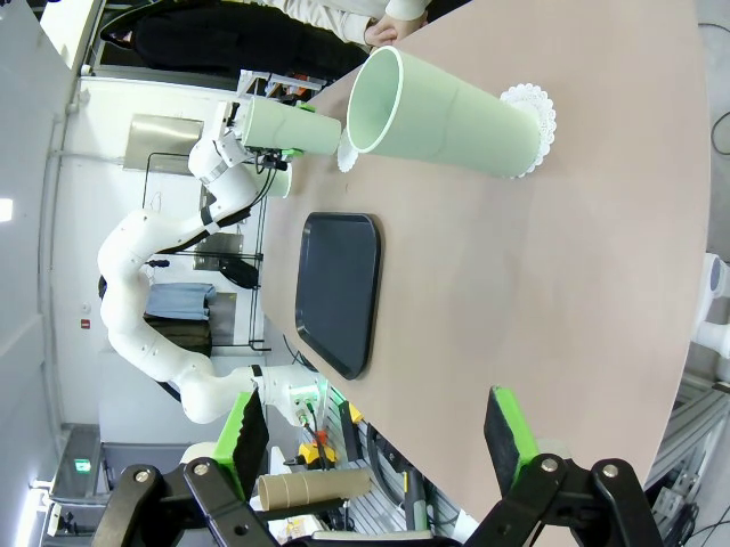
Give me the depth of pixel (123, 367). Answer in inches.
Around 151.6 inches
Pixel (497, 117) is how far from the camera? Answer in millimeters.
Around 312 millimeters
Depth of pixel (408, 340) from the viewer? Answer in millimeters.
Around 524 millimeters
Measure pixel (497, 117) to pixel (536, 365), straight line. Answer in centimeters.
Around 21.6 centimeters
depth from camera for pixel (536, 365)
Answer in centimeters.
Around 34.3 centimeters
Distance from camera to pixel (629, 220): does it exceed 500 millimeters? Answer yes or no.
No
